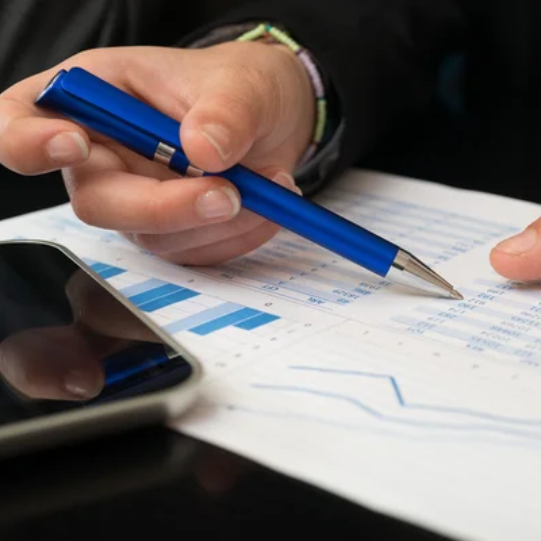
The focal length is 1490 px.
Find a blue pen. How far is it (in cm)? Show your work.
Pixel: (250, 185)
Edge pixels: (52, 80), (461, 295)
Apparent span = √((461 - 52)² + (295 - 80)²) = 462 px
Physical span ≈ 13.4 cm
Depth = focal length · physical span / apparent span = 1490 · 13.4 / 462 = 43.2 cm
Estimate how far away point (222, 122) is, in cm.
42.2
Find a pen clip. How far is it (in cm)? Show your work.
Pixel: (122, 106)
Edge pixels: (64, 73), (180, 138)
Apparent span = √((180 - 64)² + (138 - 73)²) = 133 px
Physical span ≈ 3.8 cm
Depth = focal length · physical span / apparent span = 1490 · 3.8 / 133 = 42.6 cm
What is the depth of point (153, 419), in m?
0.356
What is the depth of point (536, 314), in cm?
41.5
